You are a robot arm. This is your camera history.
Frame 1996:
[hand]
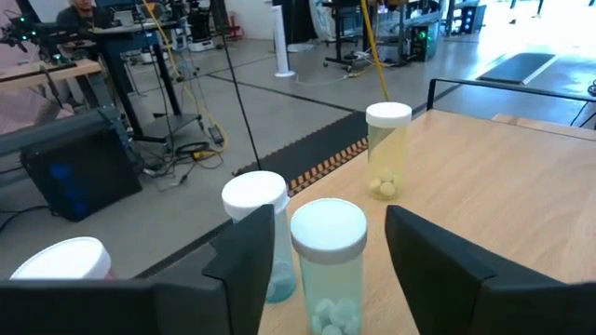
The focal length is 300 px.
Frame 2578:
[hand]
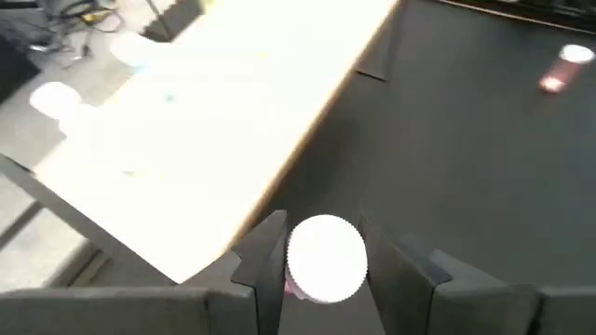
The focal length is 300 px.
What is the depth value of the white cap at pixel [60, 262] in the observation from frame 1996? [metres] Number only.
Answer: 0.10
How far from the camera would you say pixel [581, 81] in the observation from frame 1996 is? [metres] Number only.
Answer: 2.99
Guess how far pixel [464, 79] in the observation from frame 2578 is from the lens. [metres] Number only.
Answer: 0.44
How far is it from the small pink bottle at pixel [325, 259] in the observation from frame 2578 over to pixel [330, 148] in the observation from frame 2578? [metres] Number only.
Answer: 0.34
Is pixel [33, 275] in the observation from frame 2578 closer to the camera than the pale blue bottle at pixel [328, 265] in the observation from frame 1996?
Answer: nope
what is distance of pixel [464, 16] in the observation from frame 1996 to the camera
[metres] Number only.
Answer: 4.84
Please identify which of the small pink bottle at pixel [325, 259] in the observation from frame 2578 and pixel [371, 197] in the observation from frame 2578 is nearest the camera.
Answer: small pink bottle at pixel [325, 259] in the observation from frame 2578
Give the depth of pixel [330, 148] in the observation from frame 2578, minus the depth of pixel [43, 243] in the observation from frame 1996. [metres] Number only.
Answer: -1.25
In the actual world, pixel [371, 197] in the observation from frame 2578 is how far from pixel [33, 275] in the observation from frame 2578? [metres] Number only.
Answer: 1.51
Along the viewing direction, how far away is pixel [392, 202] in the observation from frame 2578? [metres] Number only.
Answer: 0.37
